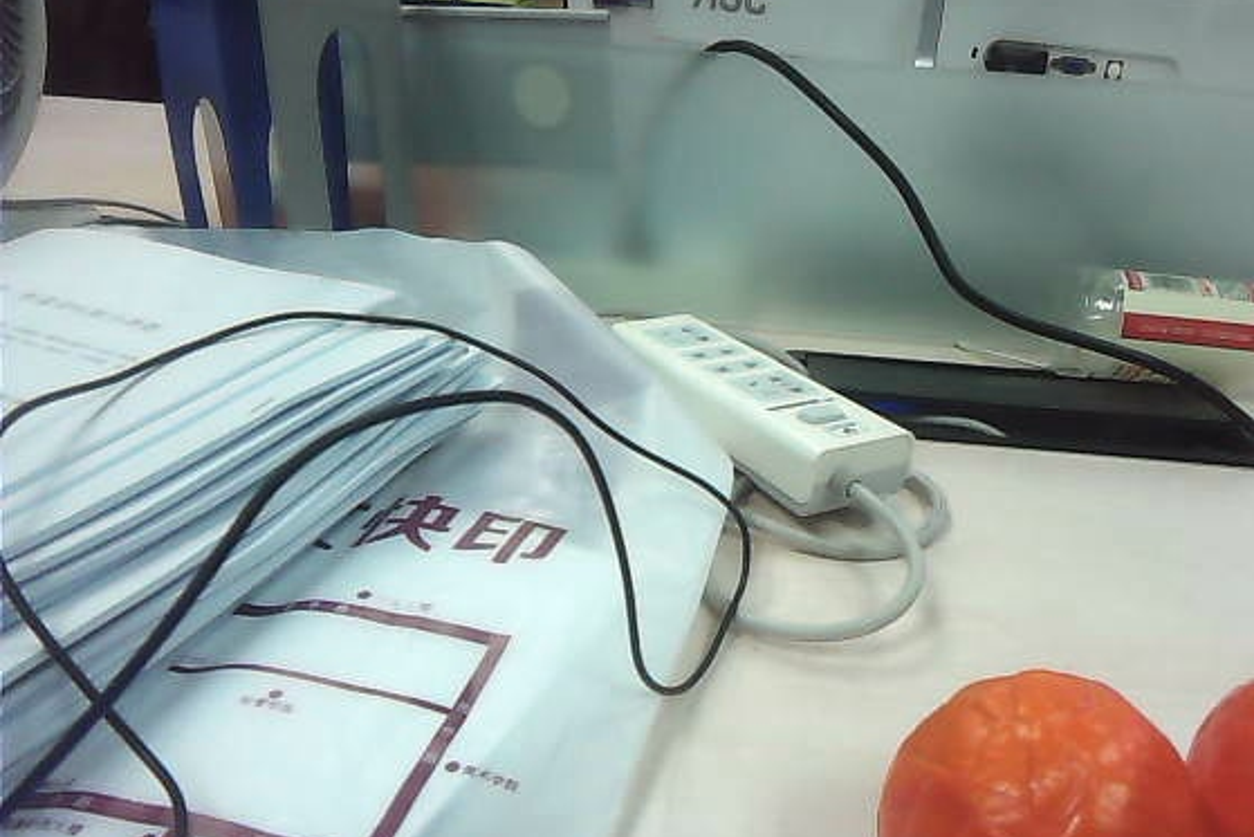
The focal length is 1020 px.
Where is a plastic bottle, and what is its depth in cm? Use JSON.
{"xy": [1239, 335], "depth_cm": 58.5}
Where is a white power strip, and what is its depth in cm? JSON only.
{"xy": [790, 431], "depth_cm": 44.3}
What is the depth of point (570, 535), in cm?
38.3
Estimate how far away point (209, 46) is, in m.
0.466
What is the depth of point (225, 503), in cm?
32.4
